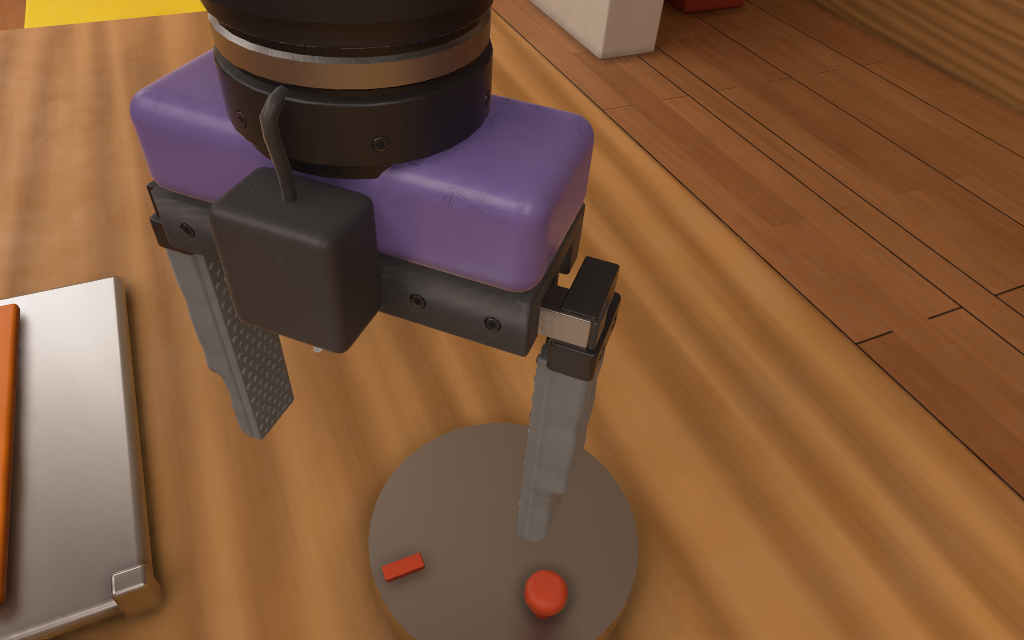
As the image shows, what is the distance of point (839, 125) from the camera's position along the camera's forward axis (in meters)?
2.439

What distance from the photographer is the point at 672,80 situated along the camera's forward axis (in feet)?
8.593

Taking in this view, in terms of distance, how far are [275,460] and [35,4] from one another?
1.684 m

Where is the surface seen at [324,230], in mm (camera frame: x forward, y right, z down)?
(151, -40, -19)

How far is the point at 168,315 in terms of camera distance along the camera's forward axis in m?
0.496

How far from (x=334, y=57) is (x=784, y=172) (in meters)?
2.272

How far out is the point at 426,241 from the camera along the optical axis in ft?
0.542

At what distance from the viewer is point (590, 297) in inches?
7.23

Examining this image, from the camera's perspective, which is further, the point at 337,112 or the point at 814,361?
the point at 814,361

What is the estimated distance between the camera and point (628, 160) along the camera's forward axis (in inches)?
26.96

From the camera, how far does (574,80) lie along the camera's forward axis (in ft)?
8.434

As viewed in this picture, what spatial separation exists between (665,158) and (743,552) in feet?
6.429

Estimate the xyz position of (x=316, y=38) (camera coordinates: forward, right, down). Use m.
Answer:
(0.133, -0.037, -0.053)

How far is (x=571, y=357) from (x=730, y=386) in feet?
1.058

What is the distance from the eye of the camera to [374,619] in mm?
352

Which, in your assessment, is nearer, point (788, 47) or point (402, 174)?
point (402, 174)

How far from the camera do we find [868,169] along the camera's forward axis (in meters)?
2.235

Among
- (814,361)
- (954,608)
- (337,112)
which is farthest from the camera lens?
(814,361)

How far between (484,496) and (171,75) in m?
0.266

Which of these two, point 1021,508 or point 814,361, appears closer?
point 1021,508

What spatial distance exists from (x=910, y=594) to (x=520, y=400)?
9.57 inches

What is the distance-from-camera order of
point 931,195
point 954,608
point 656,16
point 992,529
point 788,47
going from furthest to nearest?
point 788,47
point 656,16
point 931,195
point 992,529
point 954,608

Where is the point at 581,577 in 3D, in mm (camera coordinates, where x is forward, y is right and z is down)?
(351, 35, 128)
